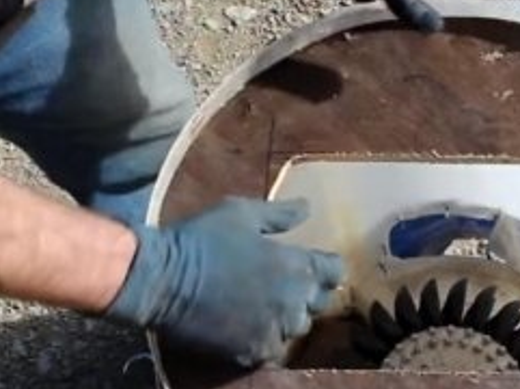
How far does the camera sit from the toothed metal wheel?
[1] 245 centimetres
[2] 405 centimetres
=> 1
